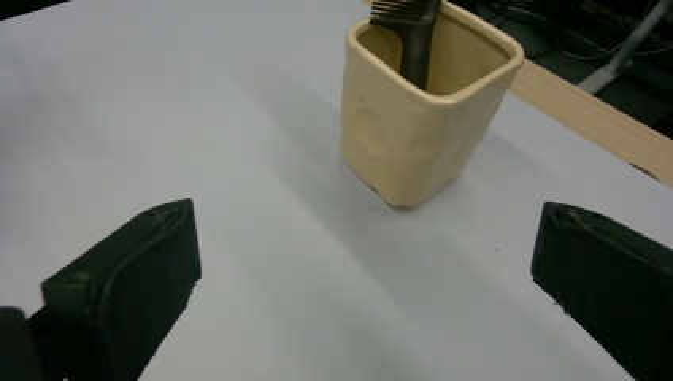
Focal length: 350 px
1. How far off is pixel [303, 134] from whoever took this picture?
301 millimeters.
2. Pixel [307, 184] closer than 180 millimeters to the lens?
No.
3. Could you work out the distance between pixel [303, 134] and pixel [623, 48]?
1588 millimeters.
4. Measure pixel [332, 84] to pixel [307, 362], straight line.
245 millimeters.
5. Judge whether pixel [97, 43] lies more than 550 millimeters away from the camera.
No.
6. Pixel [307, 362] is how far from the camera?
202 millimeters.
